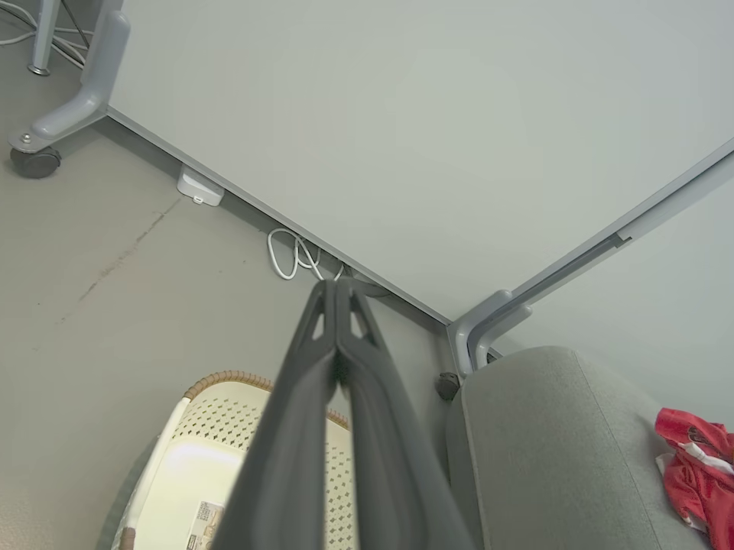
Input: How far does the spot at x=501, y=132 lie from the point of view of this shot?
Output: 67.6 cm
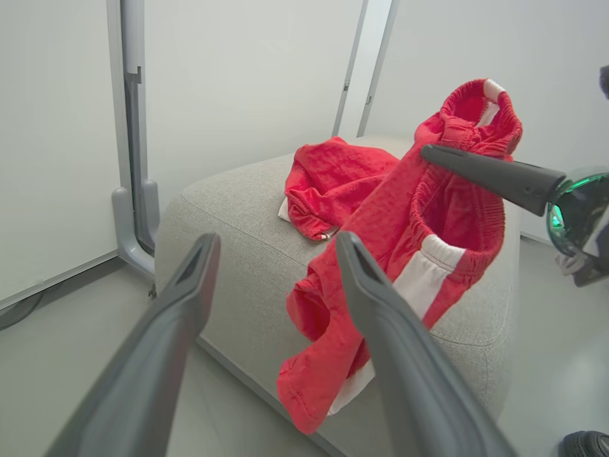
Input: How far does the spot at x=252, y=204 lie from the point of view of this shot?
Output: 48.2 cm
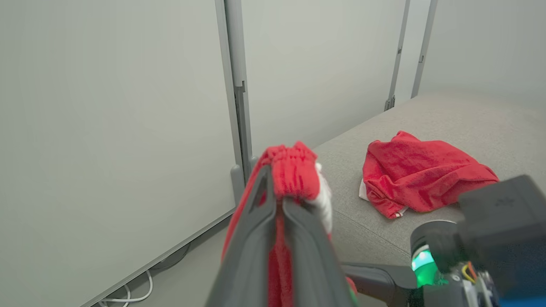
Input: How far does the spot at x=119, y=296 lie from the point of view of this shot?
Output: 72.4 cm
